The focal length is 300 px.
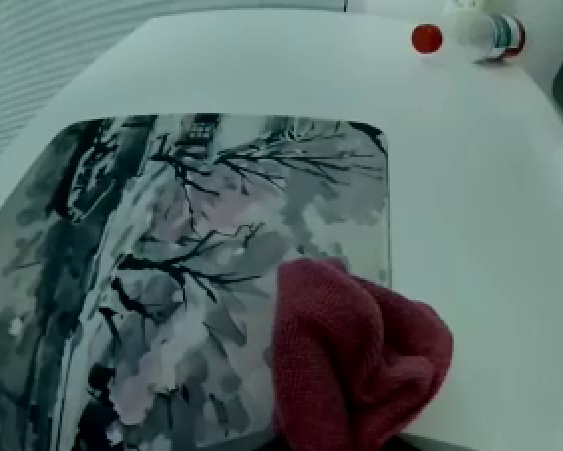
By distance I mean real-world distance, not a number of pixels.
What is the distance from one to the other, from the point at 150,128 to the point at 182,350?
194 mm

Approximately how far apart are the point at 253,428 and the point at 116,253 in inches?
4.96

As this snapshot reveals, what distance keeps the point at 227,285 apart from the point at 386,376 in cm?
9.4

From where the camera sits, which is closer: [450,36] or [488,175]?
[488,175]

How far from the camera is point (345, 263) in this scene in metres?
0.154

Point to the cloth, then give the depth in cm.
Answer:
(343,380), 8.4 cm

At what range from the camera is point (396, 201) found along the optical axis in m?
0.178

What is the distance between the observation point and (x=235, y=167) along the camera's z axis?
0.207 m

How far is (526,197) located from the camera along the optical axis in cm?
17.5

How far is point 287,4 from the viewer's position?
1.593 feet

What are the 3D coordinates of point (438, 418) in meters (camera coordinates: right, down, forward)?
(0.066, 0.083, 0.100)

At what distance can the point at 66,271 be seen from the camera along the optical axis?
169 millimetres

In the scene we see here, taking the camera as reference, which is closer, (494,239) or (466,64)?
(494,239)

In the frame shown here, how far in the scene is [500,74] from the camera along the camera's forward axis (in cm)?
30.6

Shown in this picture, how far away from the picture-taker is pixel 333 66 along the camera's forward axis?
0.302 metres

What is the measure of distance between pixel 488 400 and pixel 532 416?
0.085 feet

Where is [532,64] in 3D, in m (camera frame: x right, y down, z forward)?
(0.418, -0.306, 0.396)
